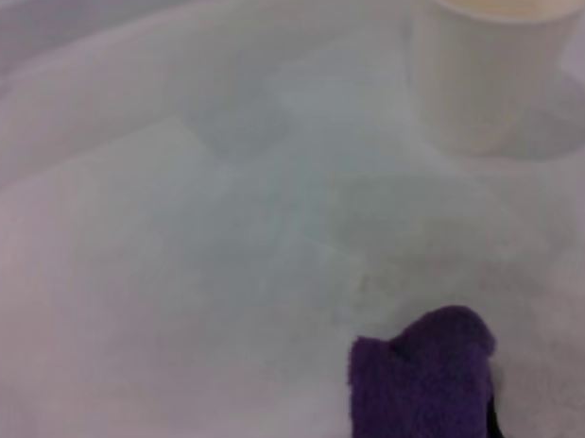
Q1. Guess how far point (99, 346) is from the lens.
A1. From the look of it, point (99, 346) is 23.9 centimetres from the camera.

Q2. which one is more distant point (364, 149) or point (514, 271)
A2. Out of point (364, 149) and point (514, 271), the one further from the camera is point (364, 149).

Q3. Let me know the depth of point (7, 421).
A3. Point (7, 421) lies at roughly 22.3 centimetres from the camera.

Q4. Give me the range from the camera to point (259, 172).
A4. The picture puts point (259, 172) at a depth of 29.2 centimetres.

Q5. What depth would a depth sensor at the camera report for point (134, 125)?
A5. From the lens, point (134, 125) is about 31.4 centimetres away.

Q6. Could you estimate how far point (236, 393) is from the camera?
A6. Point (236, 393) appears at a camera distance of 22.6 centimetres.

